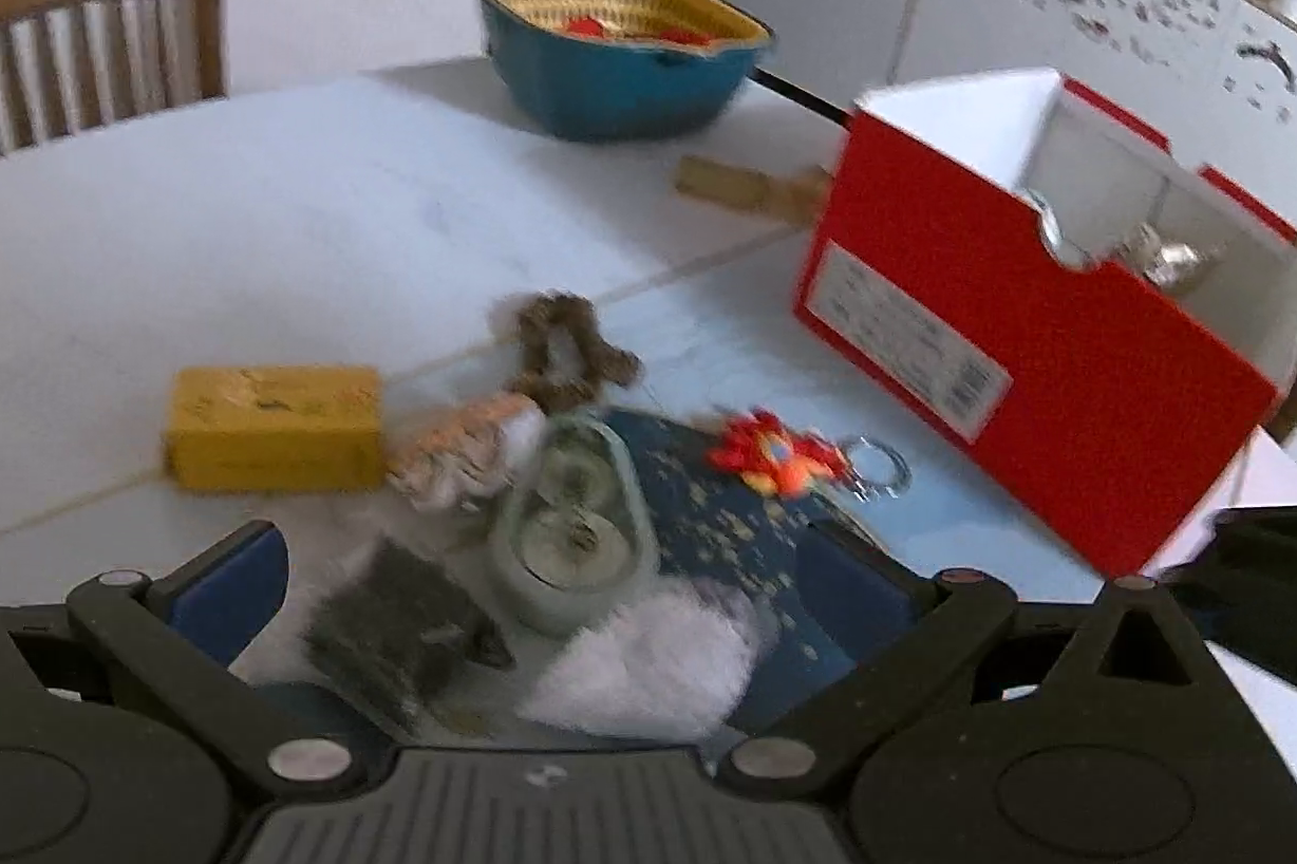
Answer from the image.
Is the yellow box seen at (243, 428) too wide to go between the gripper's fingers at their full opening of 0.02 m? yes
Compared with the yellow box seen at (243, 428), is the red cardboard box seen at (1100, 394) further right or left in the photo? right
